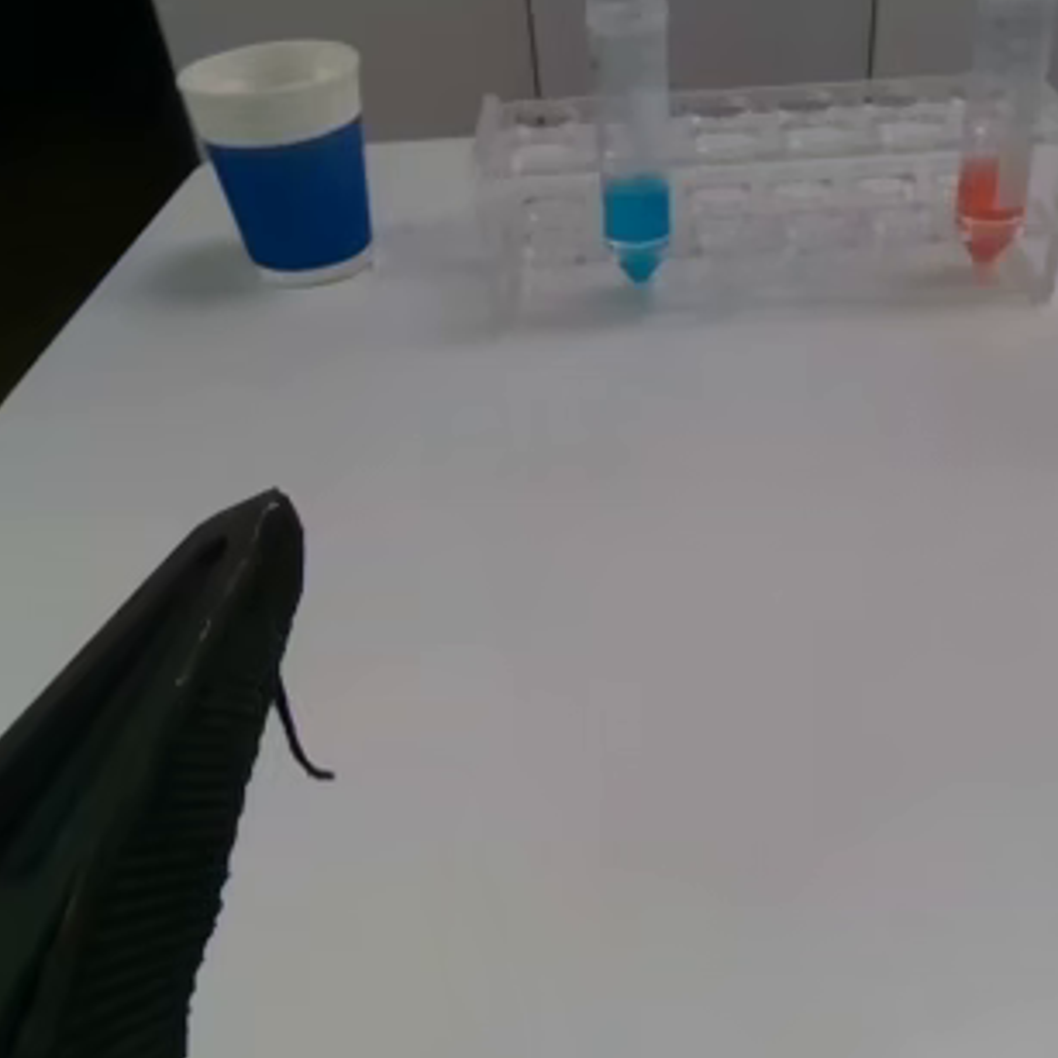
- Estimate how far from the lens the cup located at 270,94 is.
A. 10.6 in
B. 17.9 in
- B
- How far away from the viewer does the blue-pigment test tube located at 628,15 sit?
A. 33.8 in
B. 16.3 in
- B
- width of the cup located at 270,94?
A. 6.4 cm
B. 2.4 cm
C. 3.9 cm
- A
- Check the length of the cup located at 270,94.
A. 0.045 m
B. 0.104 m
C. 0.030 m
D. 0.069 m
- B
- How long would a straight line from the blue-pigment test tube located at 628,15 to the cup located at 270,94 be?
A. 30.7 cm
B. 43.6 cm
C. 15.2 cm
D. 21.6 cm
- C
